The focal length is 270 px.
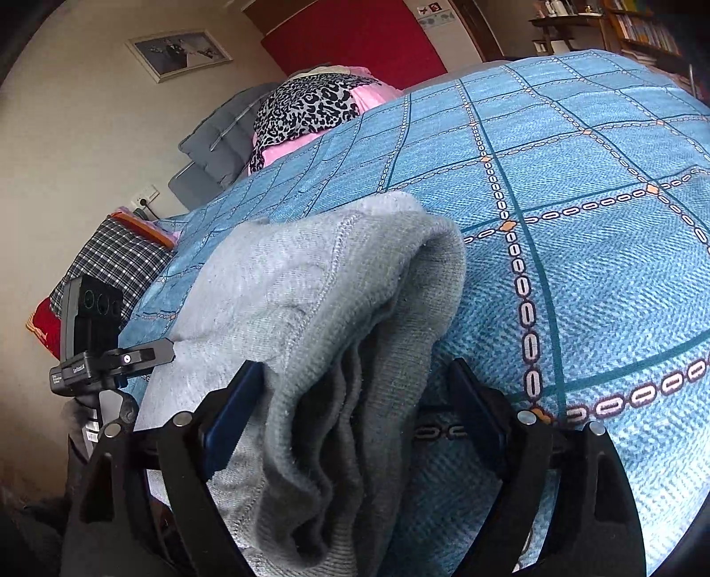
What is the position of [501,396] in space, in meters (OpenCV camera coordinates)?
(0.050, 0.036, 0.077)

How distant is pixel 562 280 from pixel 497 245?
0.054m

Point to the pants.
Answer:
[319, 284]

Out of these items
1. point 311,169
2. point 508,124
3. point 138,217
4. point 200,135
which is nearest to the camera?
point 508,124

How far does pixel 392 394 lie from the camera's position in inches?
3.89

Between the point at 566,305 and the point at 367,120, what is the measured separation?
623mm

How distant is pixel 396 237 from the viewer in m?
0.099

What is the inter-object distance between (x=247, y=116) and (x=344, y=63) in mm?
1914

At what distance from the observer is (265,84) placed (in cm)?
194.7

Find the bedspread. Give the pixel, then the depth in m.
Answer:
[577, 200], 0.137 m

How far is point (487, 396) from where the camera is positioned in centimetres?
7.8

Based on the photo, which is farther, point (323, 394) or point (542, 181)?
point (542, 181)

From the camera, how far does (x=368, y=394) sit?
0.322 ft

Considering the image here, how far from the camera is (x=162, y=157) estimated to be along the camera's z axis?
1221 millimetres

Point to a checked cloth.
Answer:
[115,262]

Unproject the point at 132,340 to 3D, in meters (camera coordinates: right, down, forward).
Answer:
(-0.514, 0.116, 0.478)

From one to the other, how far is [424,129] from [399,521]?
1.628 feet

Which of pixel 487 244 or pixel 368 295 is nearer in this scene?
pixel 368 295

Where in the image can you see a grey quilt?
[251, 296]

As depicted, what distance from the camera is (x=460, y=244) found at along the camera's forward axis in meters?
0.110

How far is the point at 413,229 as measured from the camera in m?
0.101
